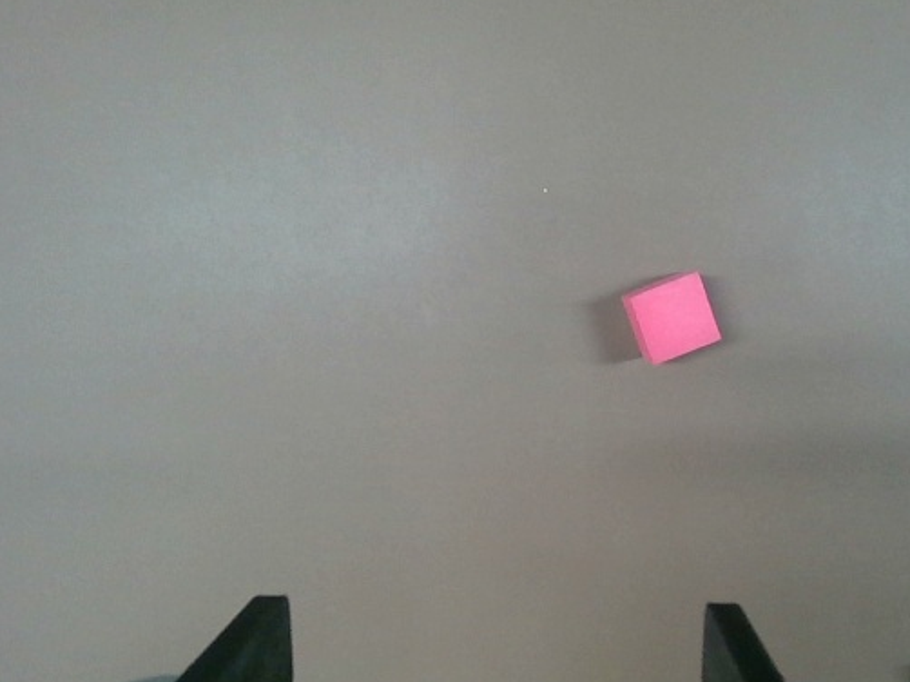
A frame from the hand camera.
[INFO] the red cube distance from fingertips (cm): 43.6
